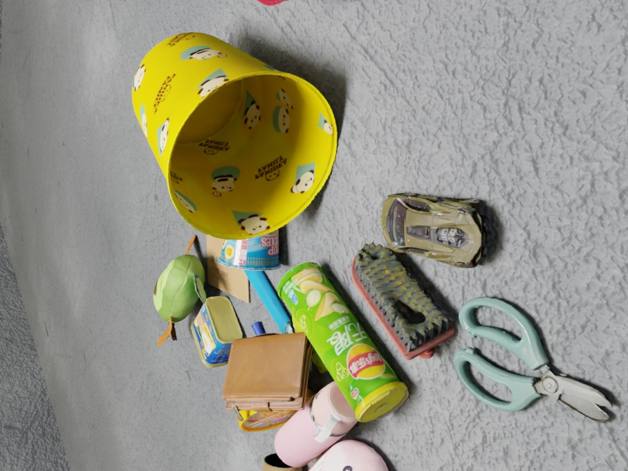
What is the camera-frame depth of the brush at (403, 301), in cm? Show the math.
Edges: (357, 254), (434, 348)
Physical size parallel to the image plane: about 14.0 cm
Apparent size = sqrt((434 - 357)^2 + (348 - 254)^2) = 122 px
Focal length: about 630 px
Depth = focal length * physical size / apparent size = 630 * 14.0 / 122 = 72.3 cm
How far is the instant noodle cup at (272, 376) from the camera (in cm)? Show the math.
Edges: (267, 334), (267, 430)
Physical size parallel to the image plane: about 14.5 cm
Apparent size = 430 - 334 = 96 px
Depth = focal length * physical size / apparent size = 630 * 14.5 / 96 = 95.2 cm
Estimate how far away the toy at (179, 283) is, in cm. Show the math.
Edges: (195, 235), (157, 344)
Physical size parallel to the image plane: about 21.9 cm
Apparent size = sqrt((195 - 157)^2 + (344 - 235)^2) = 115 px
Depth = focal length * physical size / apparent size = 630 * 21.9 / 115 = 120.0 cm
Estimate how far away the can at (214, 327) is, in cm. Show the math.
Edges: (206, 298), (228, 360)
Physical size parallel to the image plane: about 11.8 cm
Apparent size = sqrt((228 - 206)^2 + (360 - 298)^2) = 66 px
Depth = focal length * physical size / apparent size = 630 * 11.8 / 66 = 112.6 cm
